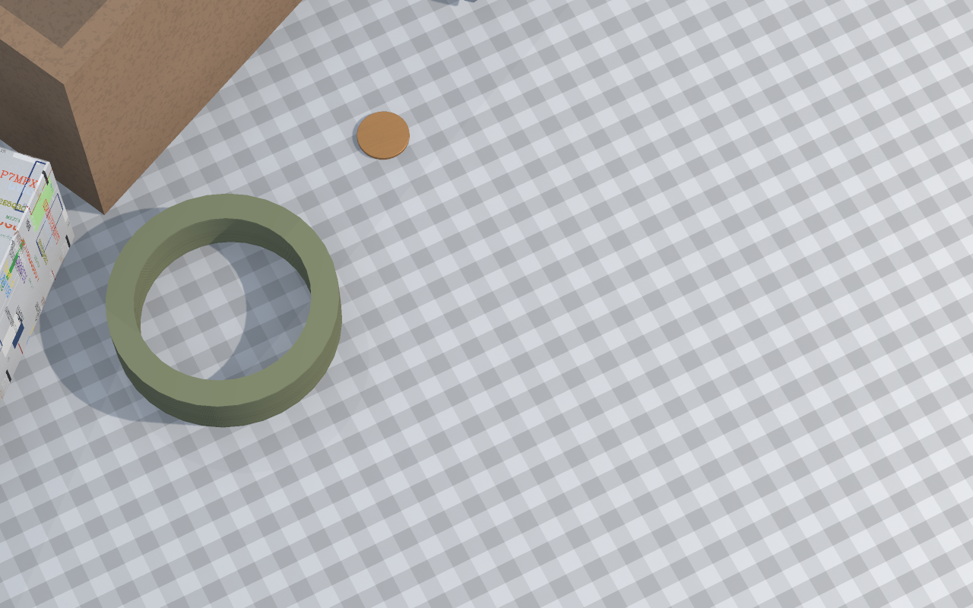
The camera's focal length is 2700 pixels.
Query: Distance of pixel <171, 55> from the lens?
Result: Close to 1158 millimetres.
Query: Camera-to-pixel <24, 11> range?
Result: 1237 millimetres.
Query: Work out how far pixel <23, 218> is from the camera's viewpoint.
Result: 1116 millimetres.
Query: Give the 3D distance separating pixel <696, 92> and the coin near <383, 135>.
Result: It comes to 143 millimetres.
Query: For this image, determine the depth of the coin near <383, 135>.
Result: Estimated at 1210 millimetres.
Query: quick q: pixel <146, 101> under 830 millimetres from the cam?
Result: No.
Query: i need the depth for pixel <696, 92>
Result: I'd say 1220 millimetres.
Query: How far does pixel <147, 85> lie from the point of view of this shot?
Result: Maybe 1155 millimetres.
